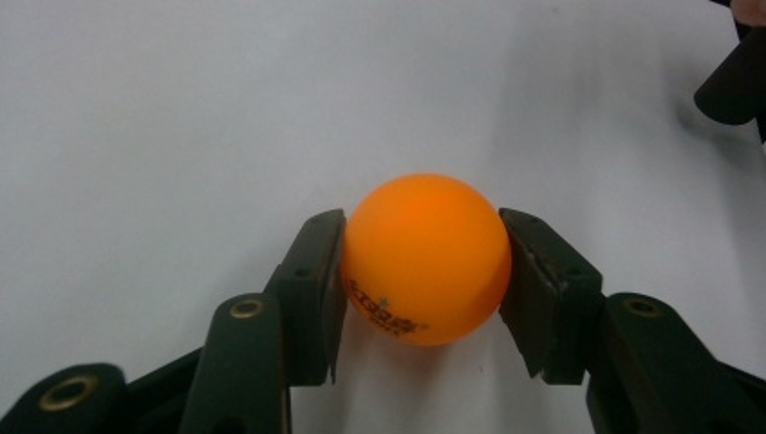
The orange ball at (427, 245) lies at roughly 3 inches from the camera.
